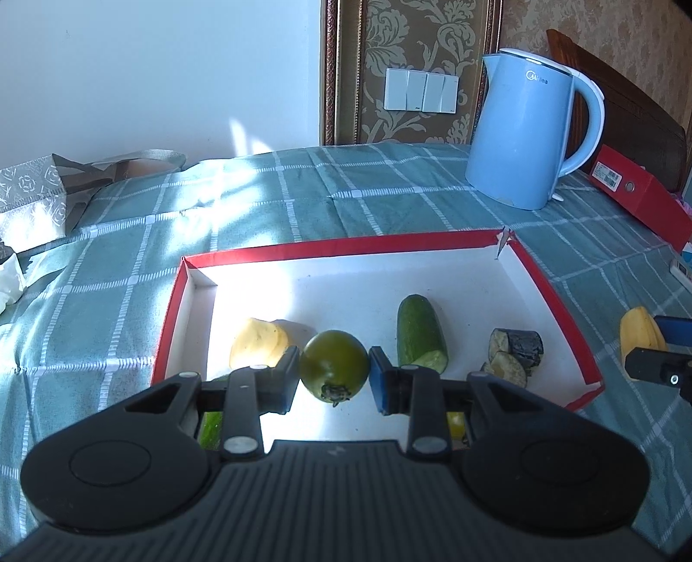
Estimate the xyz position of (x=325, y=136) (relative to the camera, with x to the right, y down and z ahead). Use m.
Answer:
(-0.018, -0.265, 0.583)

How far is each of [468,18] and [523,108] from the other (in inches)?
13.30

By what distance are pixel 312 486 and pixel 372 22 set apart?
652mm

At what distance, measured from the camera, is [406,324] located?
0.220 meters

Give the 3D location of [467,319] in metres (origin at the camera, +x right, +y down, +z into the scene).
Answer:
(0.112, 0.039, 0.256)

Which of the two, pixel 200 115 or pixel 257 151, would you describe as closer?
pixel 200 115

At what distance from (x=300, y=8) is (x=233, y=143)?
32.2 centimetres

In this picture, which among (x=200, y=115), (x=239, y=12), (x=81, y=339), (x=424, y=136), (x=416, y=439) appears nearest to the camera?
(x=416, y=439)

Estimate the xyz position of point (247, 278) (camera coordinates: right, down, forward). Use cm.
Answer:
(-7.8, 0.4, 27.8)

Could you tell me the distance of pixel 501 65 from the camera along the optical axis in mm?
338

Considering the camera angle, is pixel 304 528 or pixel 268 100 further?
pixel 268 100

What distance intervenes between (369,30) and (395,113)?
187mm

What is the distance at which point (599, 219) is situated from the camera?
42.4cm

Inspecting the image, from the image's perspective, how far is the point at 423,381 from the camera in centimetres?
8.9

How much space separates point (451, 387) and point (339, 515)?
0.189ft

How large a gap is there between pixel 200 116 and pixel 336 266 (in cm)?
49.9

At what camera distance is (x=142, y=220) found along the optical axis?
0.353 metres

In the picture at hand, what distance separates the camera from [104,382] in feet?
0.636

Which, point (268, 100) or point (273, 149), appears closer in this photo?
point (268, 100)

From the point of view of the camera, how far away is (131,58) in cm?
42.1

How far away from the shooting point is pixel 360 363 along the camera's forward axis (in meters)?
0.135

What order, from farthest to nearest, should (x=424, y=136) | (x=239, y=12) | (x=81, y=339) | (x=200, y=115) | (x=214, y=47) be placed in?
1. (x=424, y=136)
2. (x=200, y=115)
3. (x=214, y=47)
4. (x=239, y=12)
5. (x=81, y=339)

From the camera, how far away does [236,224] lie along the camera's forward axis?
35.7 cm
